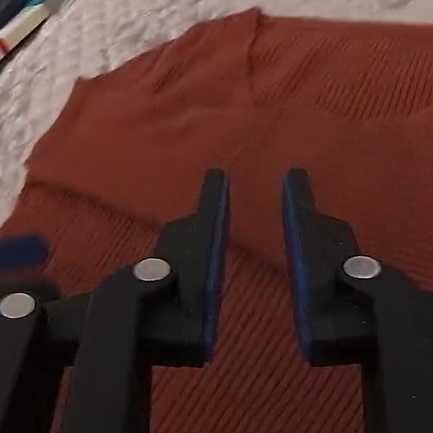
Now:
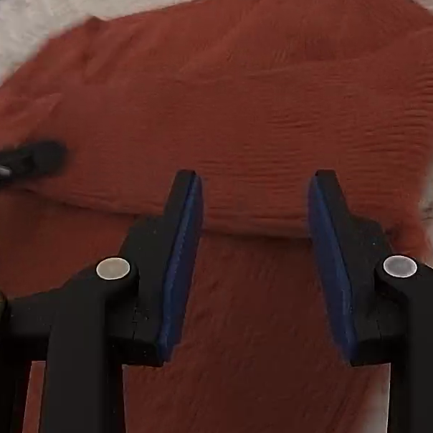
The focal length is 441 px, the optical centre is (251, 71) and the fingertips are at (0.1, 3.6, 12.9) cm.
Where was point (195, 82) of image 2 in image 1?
[429, 146]
